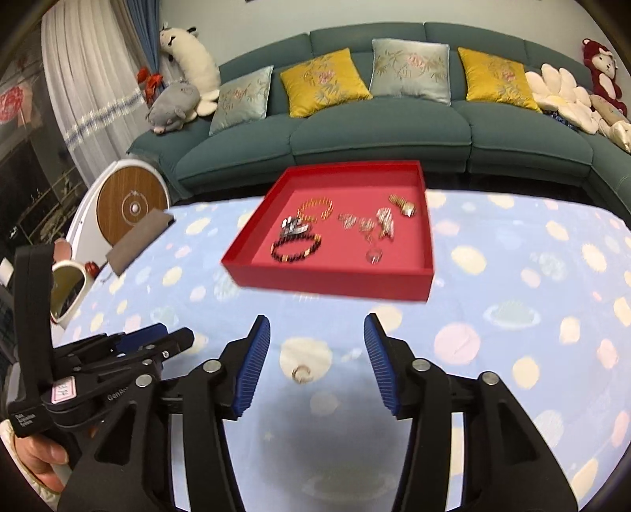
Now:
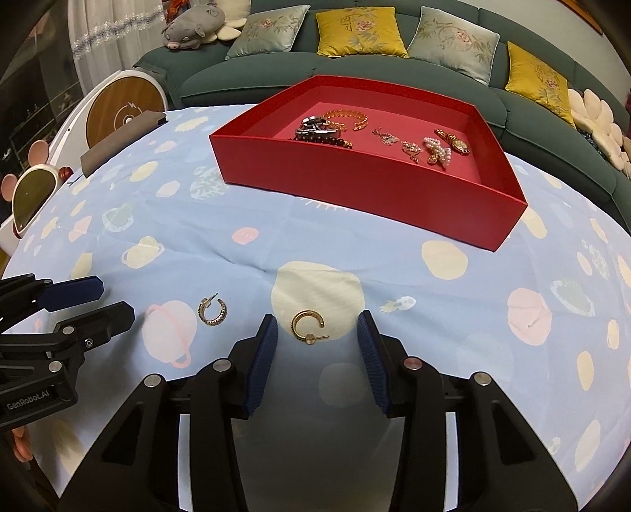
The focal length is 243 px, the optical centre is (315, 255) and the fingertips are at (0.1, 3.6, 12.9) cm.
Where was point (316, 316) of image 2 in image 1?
[306, 368]
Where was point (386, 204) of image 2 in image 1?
[342, 291]
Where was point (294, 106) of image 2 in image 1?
[275, 205]
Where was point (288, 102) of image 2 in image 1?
[270, 205]
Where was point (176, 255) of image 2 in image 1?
[218, 343]
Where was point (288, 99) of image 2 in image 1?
[269, 203]
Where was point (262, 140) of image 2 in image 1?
[258, 267]
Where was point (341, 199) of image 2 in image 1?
[314, 291]
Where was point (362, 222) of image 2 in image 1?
[329, 304]
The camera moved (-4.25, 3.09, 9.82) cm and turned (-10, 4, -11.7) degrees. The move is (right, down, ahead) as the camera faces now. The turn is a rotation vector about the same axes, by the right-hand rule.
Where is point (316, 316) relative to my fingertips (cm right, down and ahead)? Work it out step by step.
In image 1: (306, 368)
Lens distortion: too large to triangulate
Depth ~ 12.7 cm
Right of the camera = (x - centre x) * depth / focal length = (316 - 315) * 12.7 / 243 = 0.1 cm
Down from the camera = (y - centre y) * depth / focal length = (316 - 255) * 12.7 / 243 = 3.2 cm
Offset = (right, down, depth) - fingertips = (0.1, 3.2, 12.7) - (0.1, 3.6, 12.9) = (0.0, -0.4, -0.2) cm
Between the fingers? yes
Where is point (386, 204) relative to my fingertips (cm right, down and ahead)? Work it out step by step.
In image 1: (342, 291)
Lens distortion: small
Without the rotation = (342, 291) rotated by (10, -4, 11.7) degrees = (321, 251)
Parallax in x = 321 - 386 = -65 px
Pixels from centre = 321 - 315 = 6 px
Depth = (focal length * move right - pixels from centre * move ahead) / parallax = (243 * (-4.25) - 6 * 9.82) / (-65) = (-1032.75 - 58.92) / (-65) = -1091.67 / (-65) = 16.8 cm
Right of the camera ~ 5.1 cm
Down from the camera ~ -3.7 cm
Offset = (right, down, depth) - fingertips = (5.1, -3.7, 16.8) - (0.1, 3.6, 12.9) = (5.0, -7.3, 3.9) cm
Between the fingers? no
